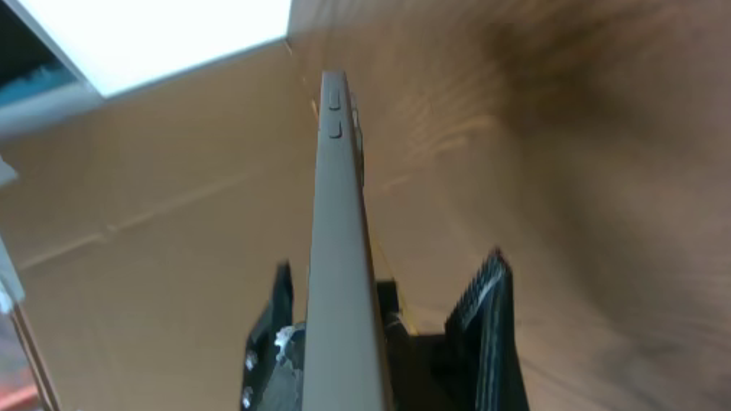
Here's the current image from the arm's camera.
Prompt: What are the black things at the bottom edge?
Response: gripper fingers

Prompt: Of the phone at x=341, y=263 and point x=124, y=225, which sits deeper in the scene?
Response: point x=124, y=225

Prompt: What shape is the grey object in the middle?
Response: long, thin and flat

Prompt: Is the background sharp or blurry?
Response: blurry

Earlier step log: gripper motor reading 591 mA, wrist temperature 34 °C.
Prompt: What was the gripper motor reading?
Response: The gripper motor reading was 591 mA.

